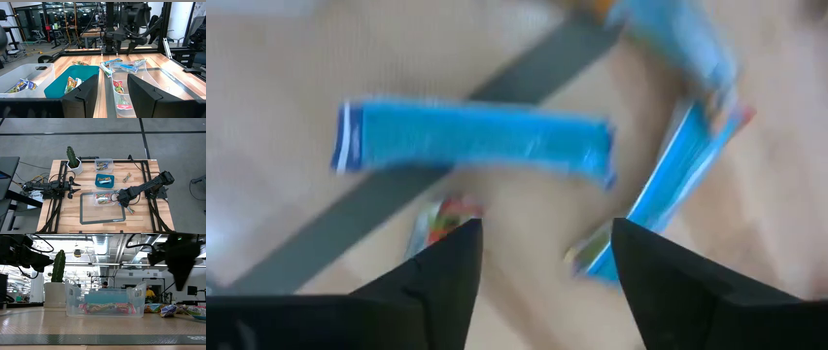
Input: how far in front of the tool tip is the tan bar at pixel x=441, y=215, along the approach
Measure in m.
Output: About 0.045 meters
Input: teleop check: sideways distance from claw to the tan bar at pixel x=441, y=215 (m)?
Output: Left by 0.050 meters
